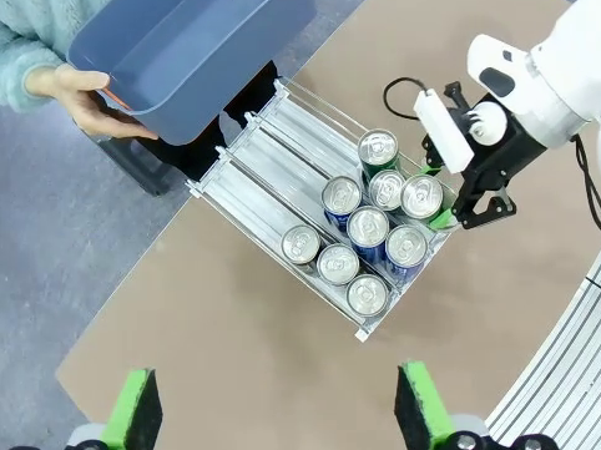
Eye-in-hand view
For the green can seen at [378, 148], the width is 0.053 m.
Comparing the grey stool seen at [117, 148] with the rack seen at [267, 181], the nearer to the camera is the rack.
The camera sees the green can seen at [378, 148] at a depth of 0.548 m.
